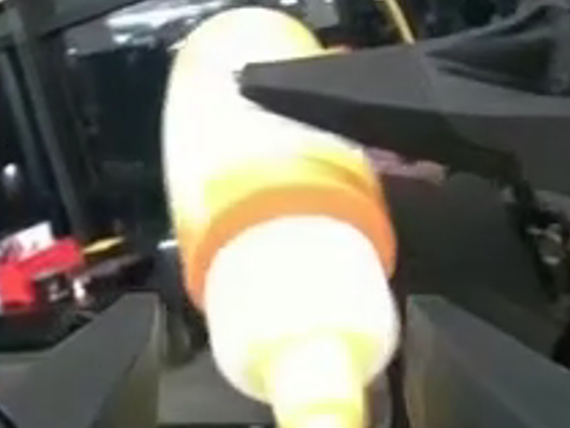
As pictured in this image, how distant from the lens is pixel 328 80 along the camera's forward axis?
0.16 m

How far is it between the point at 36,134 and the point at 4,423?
4534 mm

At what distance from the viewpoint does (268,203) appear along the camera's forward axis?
5.67 inches

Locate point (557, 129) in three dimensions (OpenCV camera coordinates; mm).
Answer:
(50, -16, 168)

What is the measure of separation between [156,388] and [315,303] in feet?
0.12

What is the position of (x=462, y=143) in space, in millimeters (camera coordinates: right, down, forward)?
(32, -13, 168)

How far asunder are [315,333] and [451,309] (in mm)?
27

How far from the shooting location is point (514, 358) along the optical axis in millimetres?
89

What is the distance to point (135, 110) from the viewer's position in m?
4.21

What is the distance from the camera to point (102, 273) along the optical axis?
2.63 metres

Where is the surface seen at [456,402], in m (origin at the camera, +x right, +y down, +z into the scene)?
(0.017, 0.019, 0.090)

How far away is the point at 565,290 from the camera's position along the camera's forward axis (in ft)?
0.66

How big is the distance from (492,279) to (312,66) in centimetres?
6.2

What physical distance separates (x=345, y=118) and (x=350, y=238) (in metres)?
0.03

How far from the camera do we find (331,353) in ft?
0.41

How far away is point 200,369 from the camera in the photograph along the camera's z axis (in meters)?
4.24

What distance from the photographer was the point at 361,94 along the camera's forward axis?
6.47 inches
